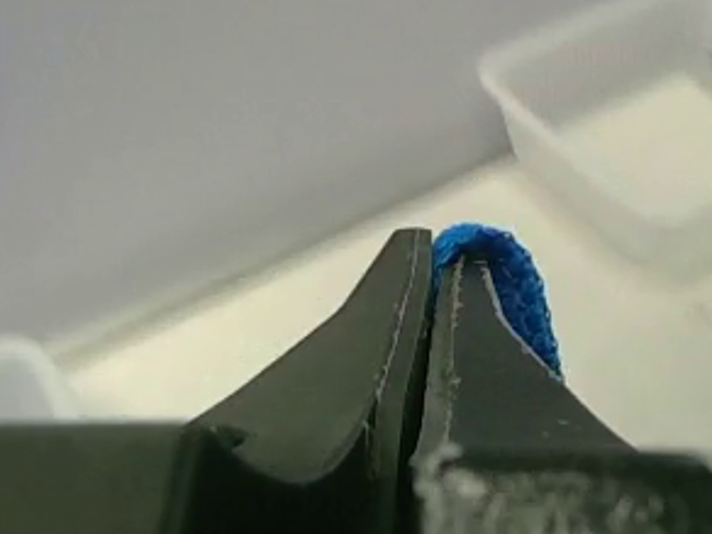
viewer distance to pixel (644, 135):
95 cm
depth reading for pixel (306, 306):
83 cm
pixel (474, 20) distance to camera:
87 cm
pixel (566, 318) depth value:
80 cm
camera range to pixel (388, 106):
88 cm
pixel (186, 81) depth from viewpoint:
74 cm
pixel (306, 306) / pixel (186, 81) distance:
21 cm
